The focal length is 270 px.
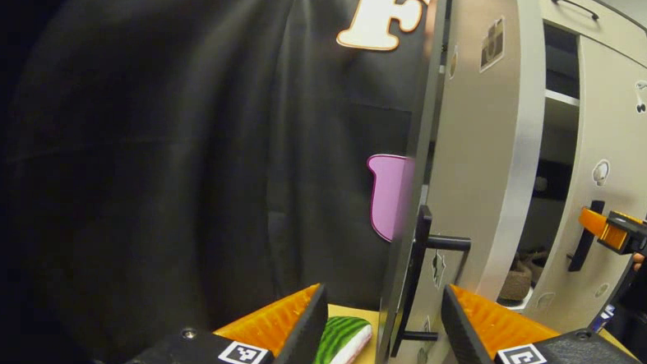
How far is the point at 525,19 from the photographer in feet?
0.26

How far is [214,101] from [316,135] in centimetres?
30.4

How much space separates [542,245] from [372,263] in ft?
1.63

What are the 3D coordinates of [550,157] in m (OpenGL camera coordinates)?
(0.559, 0.068, -0.474)

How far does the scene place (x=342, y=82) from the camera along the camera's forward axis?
0.65 metres

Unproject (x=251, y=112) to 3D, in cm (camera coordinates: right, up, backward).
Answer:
(-17.5, 17.6, -58.0)

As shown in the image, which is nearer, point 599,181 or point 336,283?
point 599,181

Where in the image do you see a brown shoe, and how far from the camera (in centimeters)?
[518,278], 35.6 centimeters

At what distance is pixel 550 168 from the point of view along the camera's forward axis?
0.48 metres

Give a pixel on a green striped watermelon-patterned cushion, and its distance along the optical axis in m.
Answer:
(335, 359), 0.413 m

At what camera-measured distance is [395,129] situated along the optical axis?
641 millimetres

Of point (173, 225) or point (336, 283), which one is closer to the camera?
point (173, 225)

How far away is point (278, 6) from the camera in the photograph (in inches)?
22.06

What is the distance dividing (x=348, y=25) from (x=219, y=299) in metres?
0.86

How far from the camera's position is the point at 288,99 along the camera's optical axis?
66.4 cm

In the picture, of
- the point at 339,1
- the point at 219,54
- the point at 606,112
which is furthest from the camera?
the point at 339,1

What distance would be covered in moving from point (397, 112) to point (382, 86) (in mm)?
87

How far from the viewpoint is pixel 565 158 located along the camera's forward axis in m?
0.46

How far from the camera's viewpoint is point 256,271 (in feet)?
2.15
